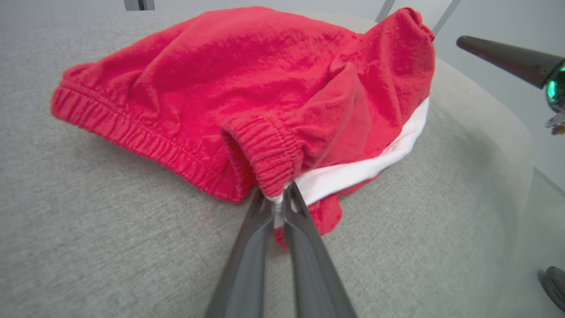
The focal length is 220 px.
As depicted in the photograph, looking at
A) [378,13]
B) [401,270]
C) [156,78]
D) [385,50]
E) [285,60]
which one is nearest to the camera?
[156,78]

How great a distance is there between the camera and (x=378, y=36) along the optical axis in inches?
7.70

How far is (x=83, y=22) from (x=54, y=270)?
25.4cm

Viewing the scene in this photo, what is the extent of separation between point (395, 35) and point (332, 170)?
15.2 centimetres

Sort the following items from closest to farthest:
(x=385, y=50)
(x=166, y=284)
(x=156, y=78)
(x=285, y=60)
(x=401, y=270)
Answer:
(x=166, y=284) < (x=156, y=78) < (x=401, y=270) < (x=285, y=60) < (x=385, y=50)

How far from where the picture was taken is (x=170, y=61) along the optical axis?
4.76 inches

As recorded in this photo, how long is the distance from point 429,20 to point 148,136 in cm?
127.3

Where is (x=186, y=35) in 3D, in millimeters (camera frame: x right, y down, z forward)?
(-60, -81, 129)

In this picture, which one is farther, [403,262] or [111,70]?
[403,262]

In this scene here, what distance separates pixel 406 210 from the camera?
0.171 m

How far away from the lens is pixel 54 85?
0.141 metres

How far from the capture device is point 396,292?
0.130 m

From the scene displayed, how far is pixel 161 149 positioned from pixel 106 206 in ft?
0.128

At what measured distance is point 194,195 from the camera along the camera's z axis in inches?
4.81

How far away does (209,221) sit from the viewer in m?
0.117

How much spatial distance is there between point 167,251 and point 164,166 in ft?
0.162

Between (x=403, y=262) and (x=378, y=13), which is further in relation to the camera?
(x=378, y=13)

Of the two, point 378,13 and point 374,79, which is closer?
point 374,79

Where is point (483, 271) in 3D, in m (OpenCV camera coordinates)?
(0.153, 0.079, 0.158)

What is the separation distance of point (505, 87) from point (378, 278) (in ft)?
3.488

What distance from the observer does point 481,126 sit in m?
0.320

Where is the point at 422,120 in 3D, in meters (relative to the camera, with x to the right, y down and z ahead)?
(0.140, -0.048, 0.216)

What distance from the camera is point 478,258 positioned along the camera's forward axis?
0.541ft
